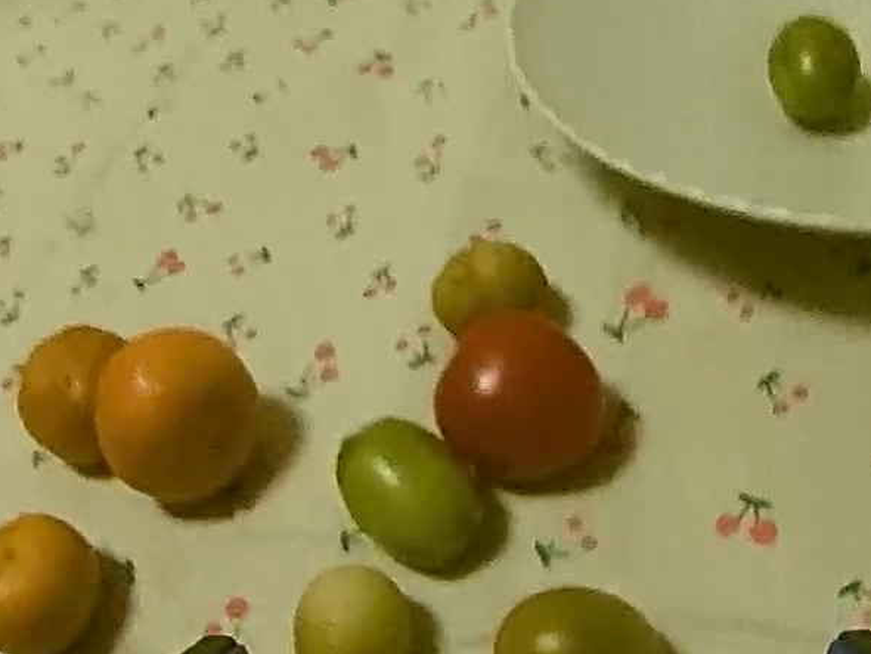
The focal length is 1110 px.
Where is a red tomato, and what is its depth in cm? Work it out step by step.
Location: (518, 397)
Endpoints: (464, 330), (575, 476)
Size in pixels = sqrt((575 - 464)^2 + (476 - 330)^2) = 183 px
Actual size ≈ 4.1 cm
Depth = focal length * actual size / size in pixels = 1110 * 4.1 / 183 = 24.9 cm
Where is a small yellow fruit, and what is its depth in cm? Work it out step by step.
Location: (489, 284)
Endpoints: (431, 296), (541, 267)
Size in pixels = sqrt((541 - 431)^2 + (296 - 267)^2) = 114 px
Actual size ≈ 2.8 cm
Depth = focal length * actual size / size in pixels = 1110 * 2.8 / 114 = 27.3 cm
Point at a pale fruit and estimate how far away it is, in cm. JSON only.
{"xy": [352, 634], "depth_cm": 21.6}
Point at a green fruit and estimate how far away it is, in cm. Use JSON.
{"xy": [814, 73], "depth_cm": 29.7}
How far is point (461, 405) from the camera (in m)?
0.24
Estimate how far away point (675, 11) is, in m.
0.34
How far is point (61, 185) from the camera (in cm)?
37.0
